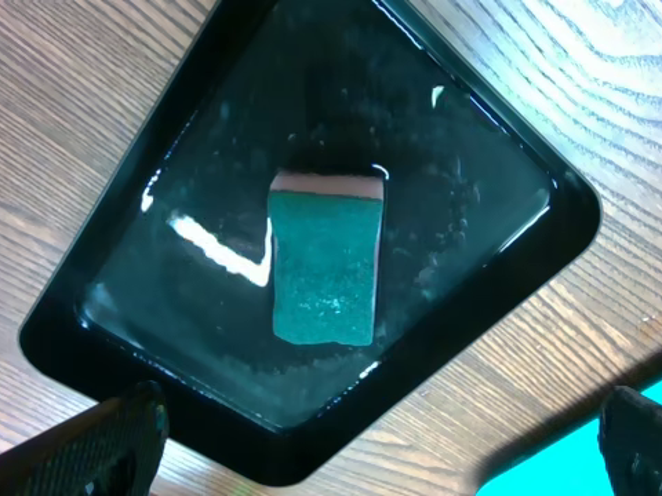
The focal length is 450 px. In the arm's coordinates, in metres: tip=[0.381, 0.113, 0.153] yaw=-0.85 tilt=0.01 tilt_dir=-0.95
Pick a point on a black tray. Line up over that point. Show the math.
Black tray: at (322, 87)
Where the gripper would land: (380, 197)
Offset right in the picture ~ -0.029 m
Offset up in the picture ~ 0.048 m
Picture right, in the arm's axes = (cos(yaw), sin(yaw)) = (cos(-0.85), sin(-0.85)) = (0.660, -0.751)
Picture up, in the arm's axes = (-sin(yaw), cos(yaw)) = (0.751, 0.660)
Move = offset right * picture right + offset up * picture up = -0.029 * (0.660, -0.751) + 0.048 * (0.751, 0.660) = (0.017, 0.053) m
Goal = tip + move = (0.381, 0.113) + (0.017, 0.053) = (0.398, 0.166) m
Length of the move = sqrt(0.017**2 + 0.053**2) = 0.056 m
Already lined up (within 0.02 m)? 0.056 >= 0.02, so no
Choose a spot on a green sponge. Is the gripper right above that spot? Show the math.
Green sponge: at (324, 207)
Where the gripper would land: (380, 197)
Offset right in the picture ~ -0.027 m
Offset up in the picture ~ -0.003 m
Picture right, in the arm's axes = (cos(yaw), sin(yaw)) = (cos(-0.85), sin(-0.85)) = (0.660, -0.751)
Picture up, in the arm's axes = (-sin(yaw), cos(yaw)) = (0.751, 0.660)
Move = offset right * picture right + offset up * picture up = -0.027 * (0.660, -0.751) + (-0.003) * (0.751, 0.660) = (-0.020, 0.018) m
Goal = tip + move = (0.381, 0.113) + (-0.020, 0.018) = (0.361, 0.131) m
Length of the move = sqrt((-0.020)**2 + 0.018**2) = 0.027 m
Lined up (within 0.02 m)? 0.027 >= 0.02, so no
